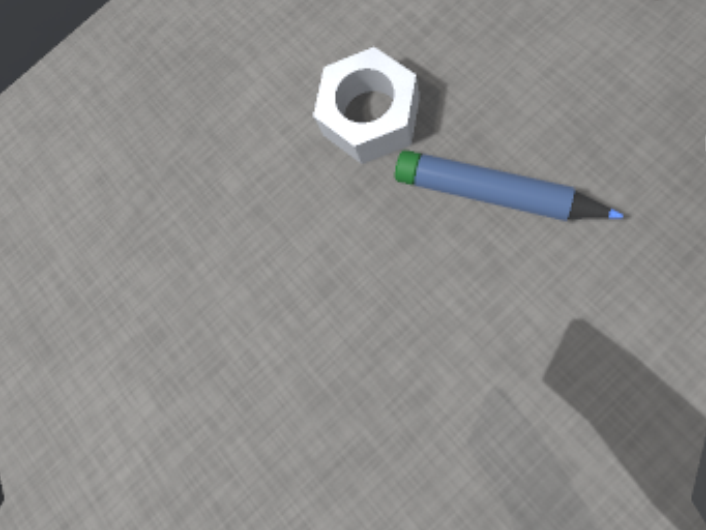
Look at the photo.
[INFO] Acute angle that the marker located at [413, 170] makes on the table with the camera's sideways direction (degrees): 17°
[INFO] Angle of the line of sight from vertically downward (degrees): 16°
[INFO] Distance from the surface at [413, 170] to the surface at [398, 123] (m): 0.02 m
